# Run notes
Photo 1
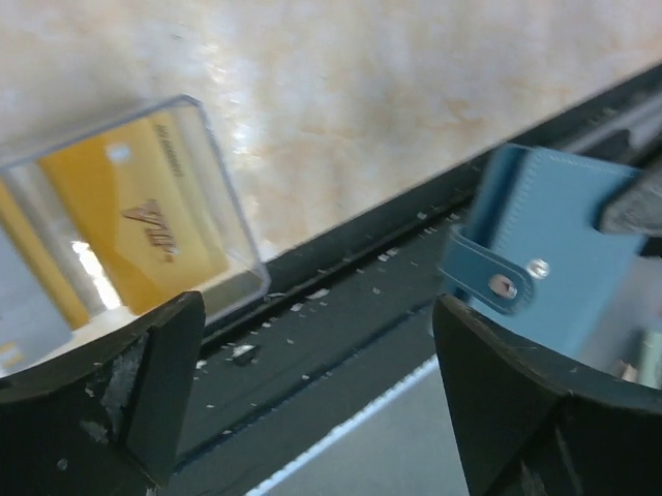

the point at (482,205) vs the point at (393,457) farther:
the point at (393,457)
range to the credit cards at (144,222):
207 mm
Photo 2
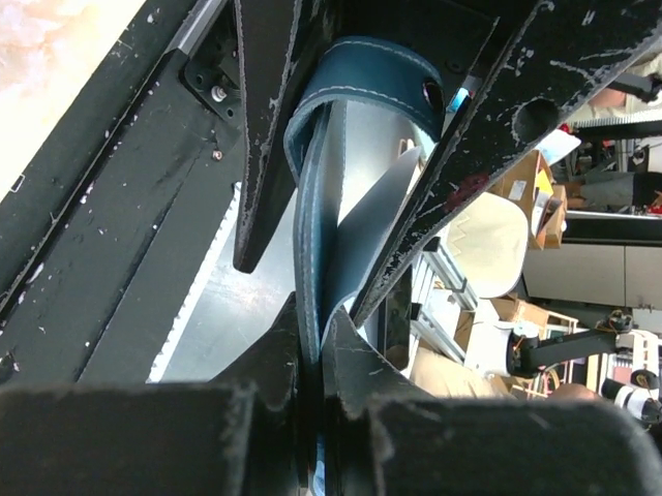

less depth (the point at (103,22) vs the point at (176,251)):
the point at (103,22)
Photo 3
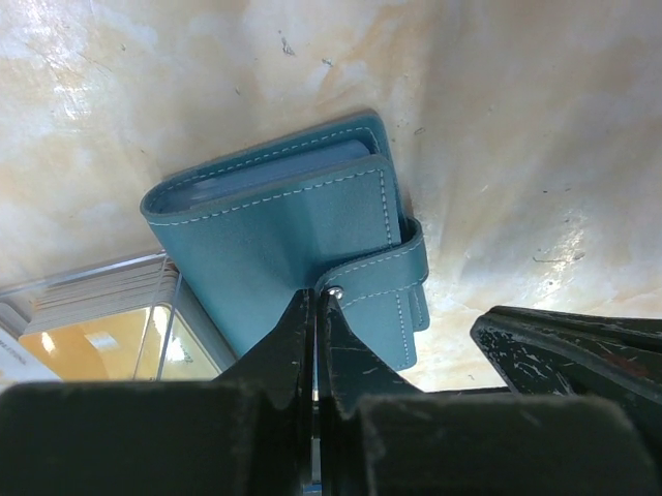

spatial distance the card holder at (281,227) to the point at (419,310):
73 mm
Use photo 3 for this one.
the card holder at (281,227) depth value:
134 mm
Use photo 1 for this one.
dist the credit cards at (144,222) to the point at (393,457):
312 mm
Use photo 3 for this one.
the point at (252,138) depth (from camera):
134 mm
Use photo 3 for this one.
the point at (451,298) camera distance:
190 mm
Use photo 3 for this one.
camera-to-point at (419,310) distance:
178 mm
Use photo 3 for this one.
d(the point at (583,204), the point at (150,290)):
155 mm
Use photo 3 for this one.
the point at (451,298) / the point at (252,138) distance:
108 mm
